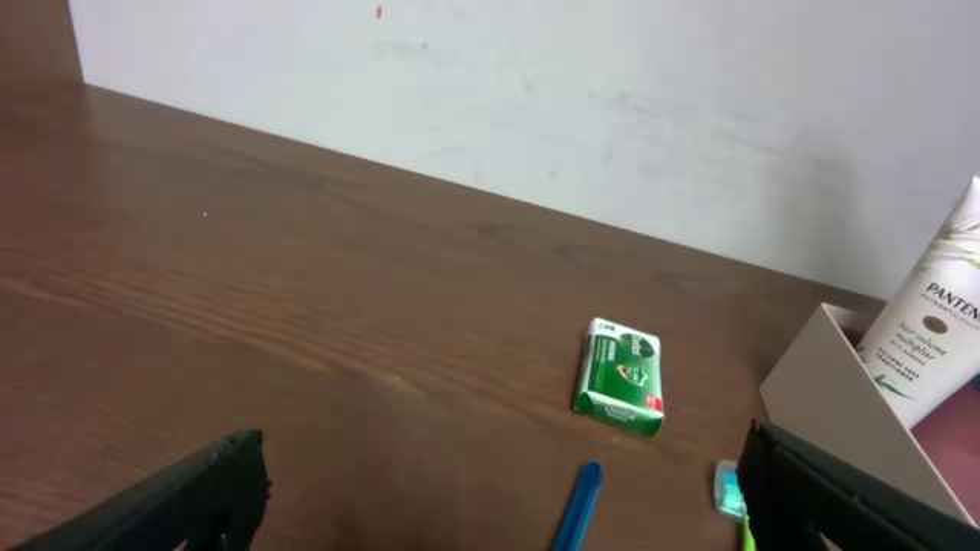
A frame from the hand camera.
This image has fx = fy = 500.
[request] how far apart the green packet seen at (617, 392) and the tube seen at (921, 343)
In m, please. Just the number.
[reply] 0.181
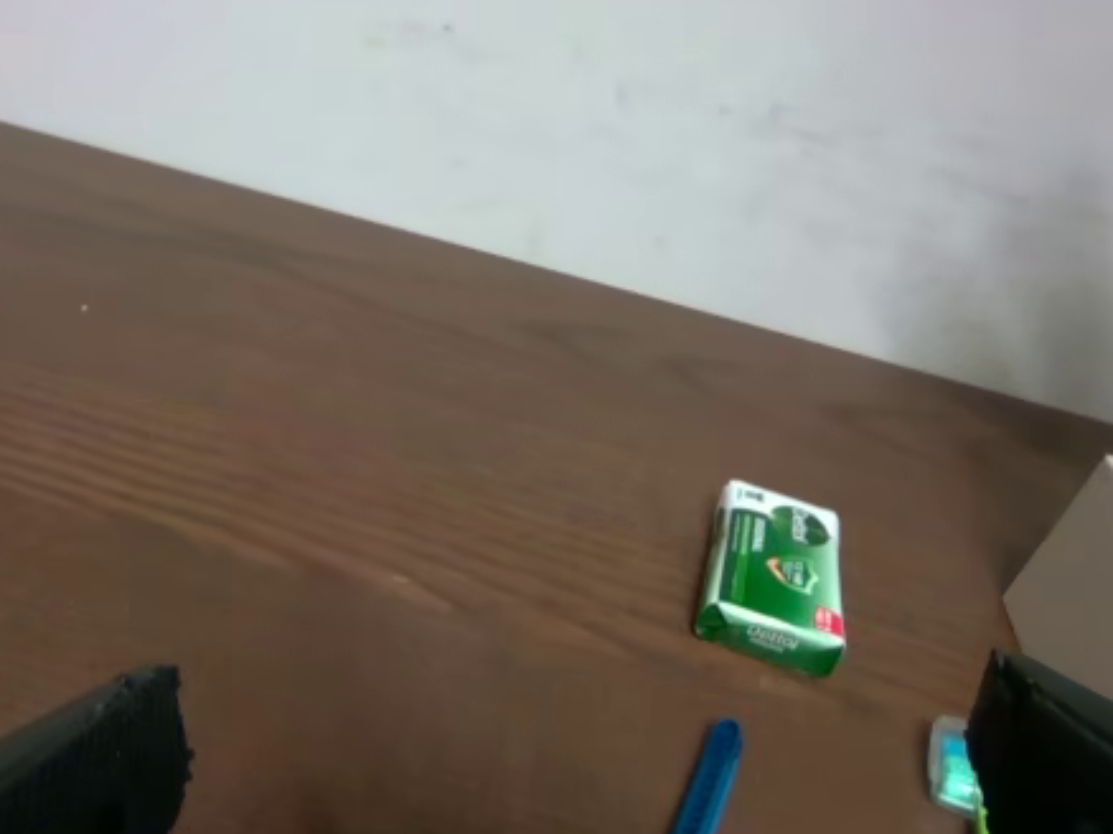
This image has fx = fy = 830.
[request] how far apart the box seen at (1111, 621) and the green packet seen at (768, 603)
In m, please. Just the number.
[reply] 0.136
